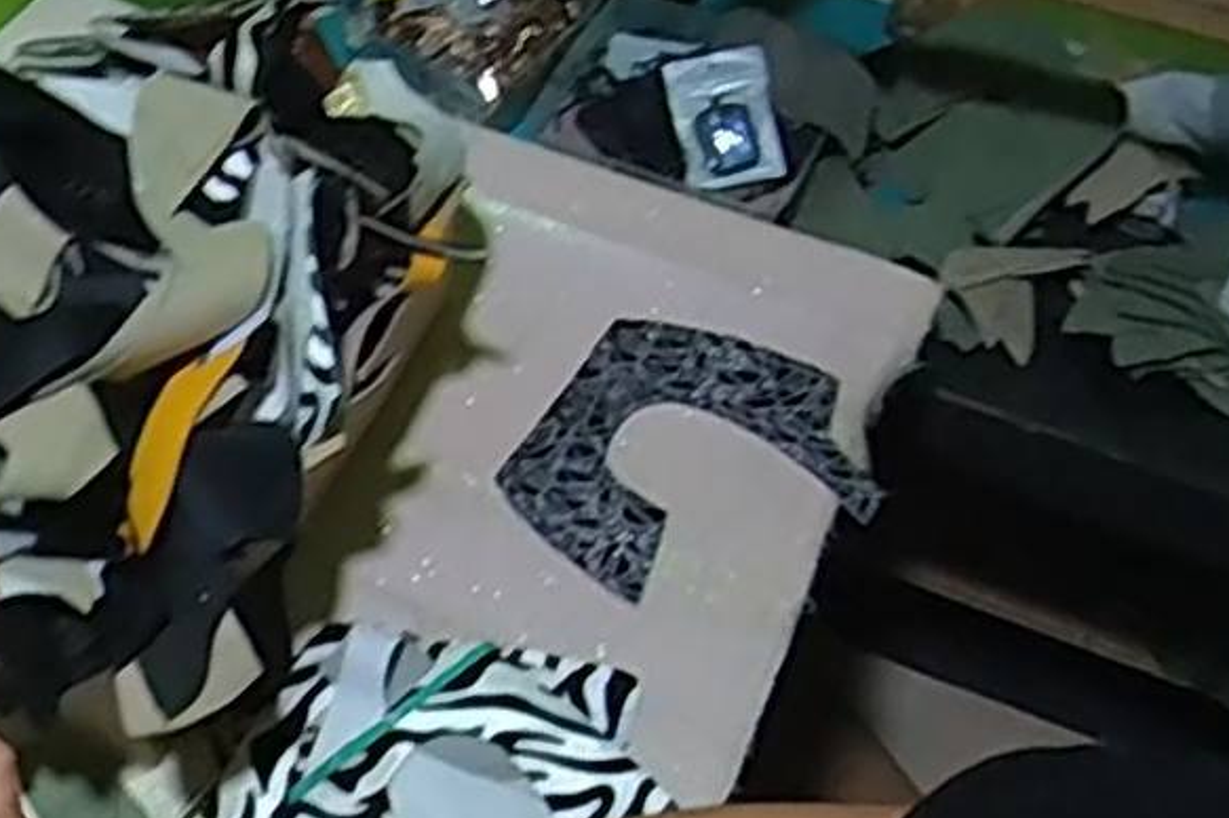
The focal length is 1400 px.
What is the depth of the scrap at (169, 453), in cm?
60.5
